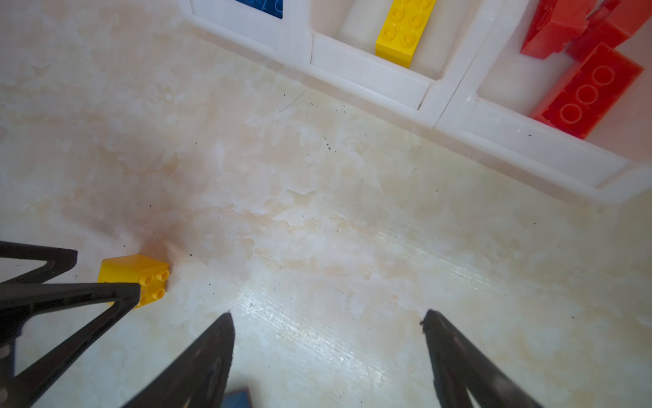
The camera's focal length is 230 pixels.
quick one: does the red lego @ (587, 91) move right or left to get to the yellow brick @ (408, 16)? Left
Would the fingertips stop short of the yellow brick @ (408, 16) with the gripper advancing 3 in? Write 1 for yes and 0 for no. 1
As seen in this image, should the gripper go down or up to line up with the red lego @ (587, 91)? Up
